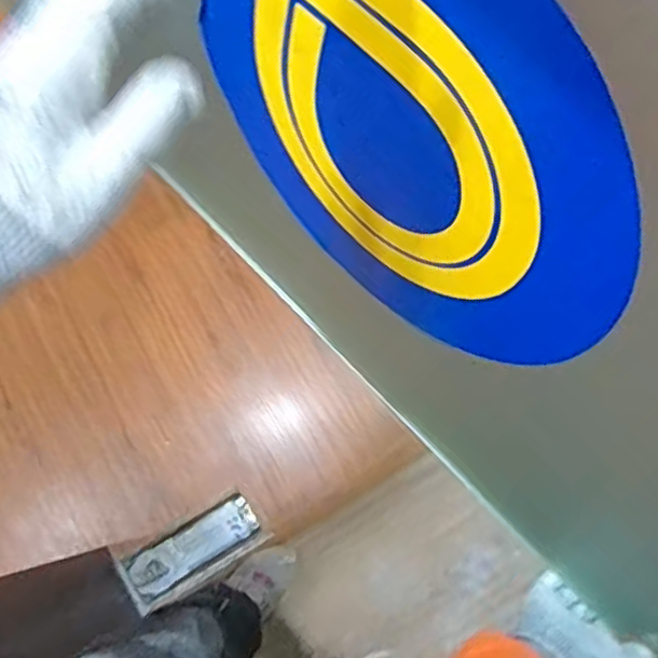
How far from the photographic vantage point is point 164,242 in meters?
1.534

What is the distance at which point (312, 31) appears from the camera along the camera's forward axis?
47.5 cm

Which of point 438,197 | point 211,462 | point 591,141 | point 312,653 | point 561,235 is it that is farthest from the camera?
point 211,462

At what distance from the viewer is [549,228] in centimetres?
43.2

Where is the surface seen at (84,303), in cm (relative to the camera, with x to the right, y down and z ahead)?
(-53.0, -5.5, 155.0)

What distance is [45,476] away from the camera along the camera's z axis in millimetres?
1522

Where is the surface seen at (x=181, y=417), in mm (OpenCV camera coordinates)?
(-317, 191, 1535)

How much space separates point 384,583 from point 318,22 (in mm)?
1153

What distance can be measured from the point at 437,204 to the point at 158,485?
3.877 ft

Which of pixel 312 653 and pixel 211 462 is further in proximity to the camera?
pixel 211 462

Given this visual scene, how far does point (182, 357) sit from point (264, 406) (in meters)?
0.209

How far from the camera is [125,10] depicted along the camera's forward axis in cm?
29.3

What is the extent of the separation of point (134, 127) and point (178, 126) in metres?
0.018

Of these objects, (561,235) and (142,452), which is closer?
(561,235)

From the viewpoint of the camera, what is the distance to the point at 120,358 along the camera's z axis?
1.555 metres

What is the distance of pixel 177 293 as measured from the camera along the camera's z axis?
5.069 ft

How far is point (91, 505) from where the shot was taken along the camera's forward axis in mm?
1506

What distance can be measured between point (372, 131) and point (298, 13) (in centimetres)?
9.0

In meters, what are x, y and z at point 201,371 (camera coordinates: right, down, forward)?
(-0.275, 0.092, 1.535)

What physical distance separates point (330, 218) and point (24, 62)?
1.069ft

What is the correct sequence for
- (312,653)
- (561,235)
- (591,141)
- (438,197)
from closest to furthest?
1. (591,141)
2. (561,235)
3. (438,197)
4. (312,653)

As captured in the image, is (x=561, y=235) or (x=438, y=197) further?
(x=438, y=197)

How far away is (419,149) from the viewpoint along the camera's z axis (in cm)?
48.5
